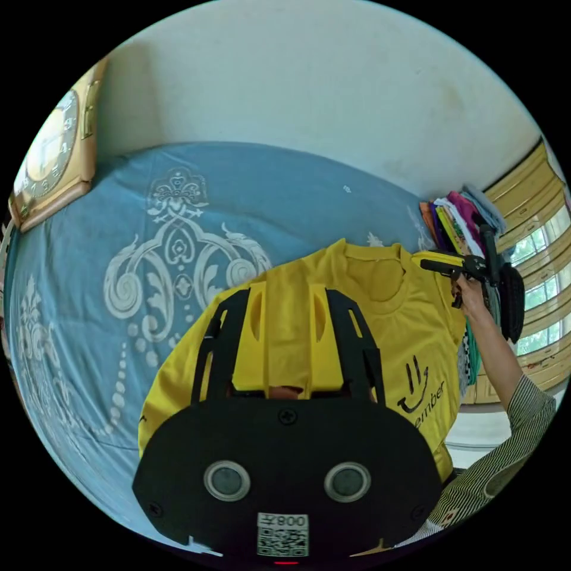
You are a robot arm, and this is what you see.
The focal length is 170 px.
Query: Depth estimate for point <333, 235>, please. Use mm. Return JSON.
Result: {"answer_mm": 383}
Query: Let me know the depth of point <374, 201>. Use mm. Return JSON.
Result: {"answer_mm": 521}
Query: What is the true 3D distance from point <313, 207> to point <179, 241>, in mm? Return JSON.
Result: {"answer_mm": 312}
